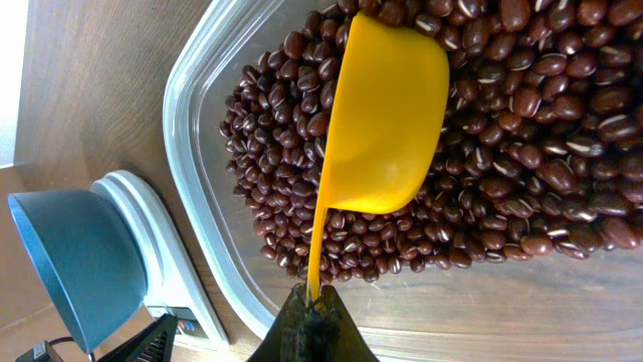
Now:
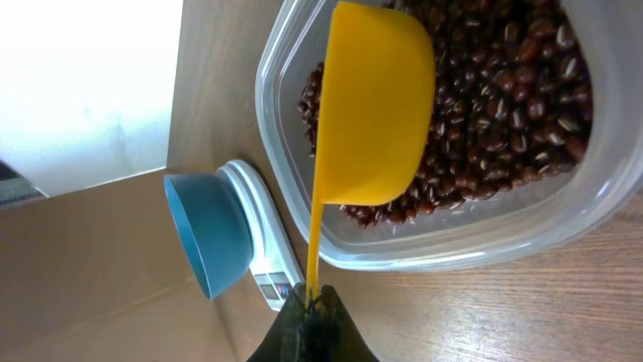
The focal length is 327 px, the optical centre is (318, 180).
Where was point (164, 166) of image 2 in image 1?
[10, 162]
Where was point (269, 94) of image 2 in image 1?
[184, 112]
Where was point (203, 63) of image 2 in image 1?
[69, 40]
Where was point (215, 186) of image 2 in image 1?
[89, 206]
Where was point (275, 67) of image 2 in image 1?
[196, 78]
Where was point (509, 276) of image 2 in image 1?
[463, 324]
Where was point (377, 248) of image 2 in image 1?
hidden
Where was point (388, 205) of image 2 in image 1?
[344, 261]
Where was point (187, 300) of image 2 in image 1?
[48, 329]
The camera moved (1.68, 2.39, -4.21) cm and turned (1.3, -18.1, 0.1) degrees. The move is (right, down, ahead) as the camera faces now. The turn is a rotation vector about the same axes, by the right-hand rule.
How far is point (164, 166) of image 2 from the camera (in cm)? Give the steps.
Same point in image 1: (10, 162)
Lens distortion: small
Without the rotation = (10, 162) rotated by (-1.3, 18.1, -0.1) degrees = (164, 173)
Shift in y = 173 - 166 = 7 px, too small to triangulate
Estimated depth ≈ 119.6 cm
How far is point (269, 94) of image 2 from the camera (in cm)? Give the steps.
Same point in image 1: (184, 112)
Lens distortion: small
Without the rotation = (184, 112) rotated by (-1.3, 18.1, -0.1) degrees = (294, 124)
Shift in y = 124 - 94 = 30 px
Pixels from centre = 124 - 180 = -56 px
Depth = (focal length * move down - pixels from centre * move ahead) / shift = (327 * 2.39 - (-56) * (-4.21)) / 30 = (781.53 - 235.76) / 30 = 545.77 / 30 = 18.2 cm
